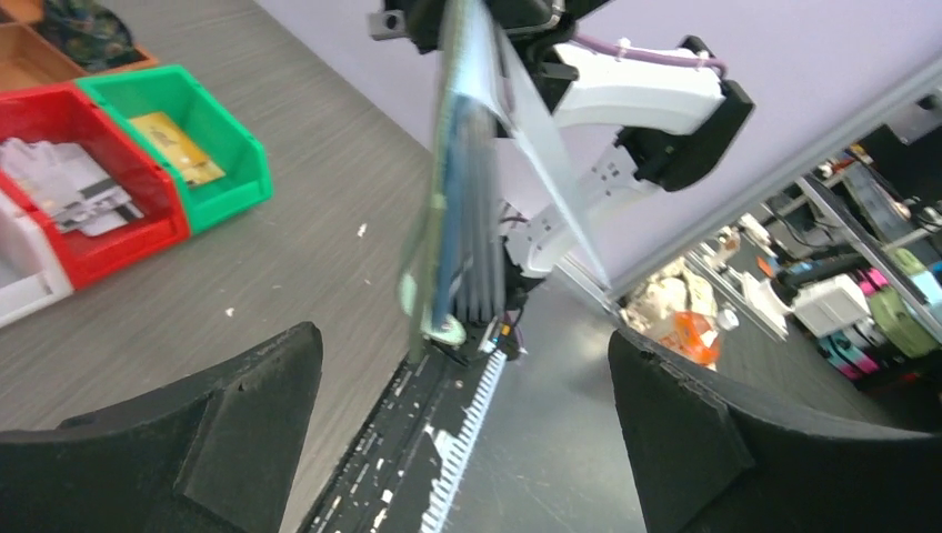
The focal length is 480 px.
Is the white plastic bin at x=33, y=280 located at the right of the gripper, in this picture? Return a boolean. false
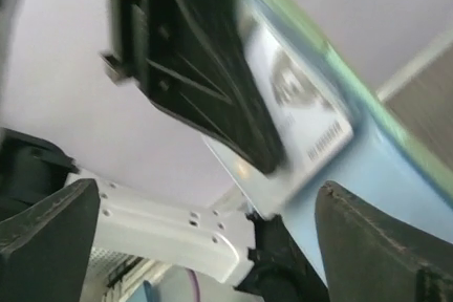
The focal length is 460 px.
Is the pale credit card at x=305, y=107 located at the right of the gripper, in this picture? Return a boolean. true
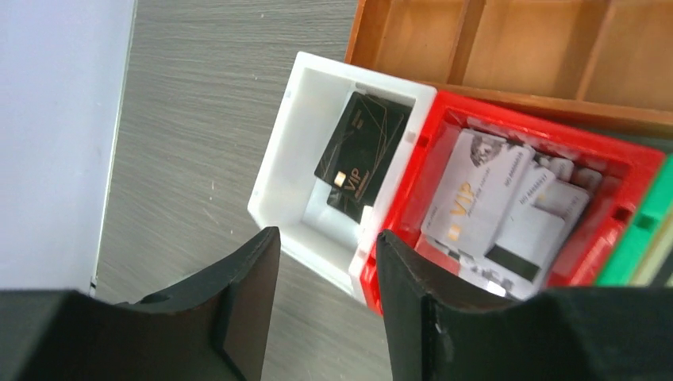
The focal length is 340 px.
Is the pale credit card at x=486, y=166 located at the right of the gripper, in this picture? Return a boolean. true
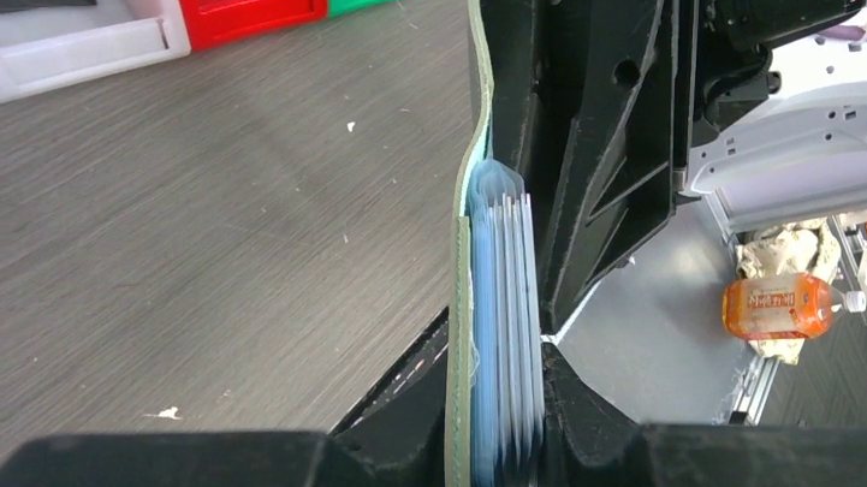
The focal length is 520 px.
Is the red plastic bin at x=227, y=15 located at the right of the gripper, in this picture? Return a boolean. false
